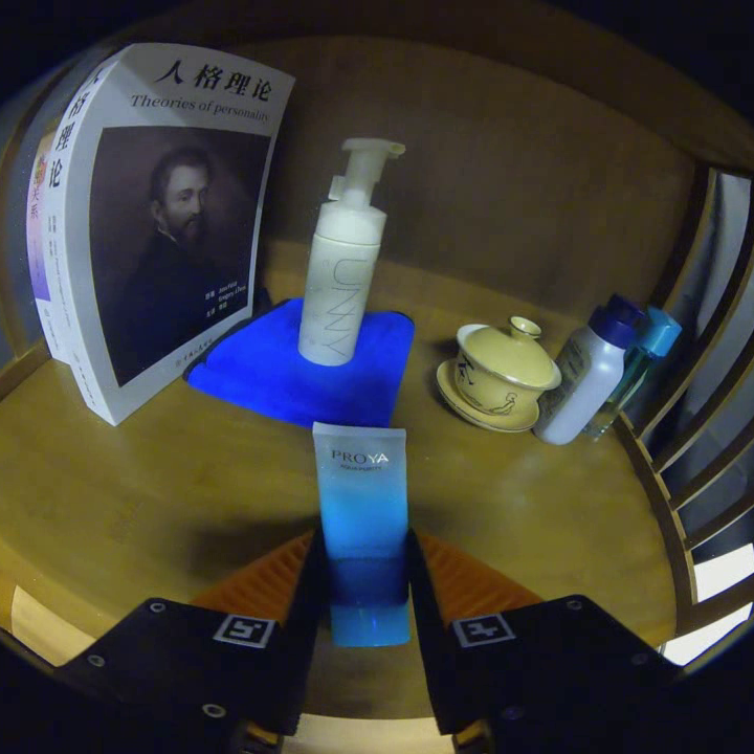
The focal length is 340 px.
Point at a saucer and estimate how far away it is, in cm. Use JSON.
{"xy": [515, 422], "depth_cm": 22.0}
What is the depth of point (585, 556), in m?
0.150
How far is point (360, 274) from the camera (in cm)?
19.6
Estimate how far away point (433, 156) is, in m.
0.207
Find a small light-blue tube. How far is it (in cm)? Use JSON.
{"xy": [367, 546], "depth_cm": 12.1}
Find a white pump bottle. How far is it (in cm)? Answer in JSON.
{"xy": [348, 237], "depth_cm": 17.6}
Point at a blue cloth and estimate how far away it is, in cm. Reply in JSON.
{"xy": [254, 373], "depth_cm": 20.8}
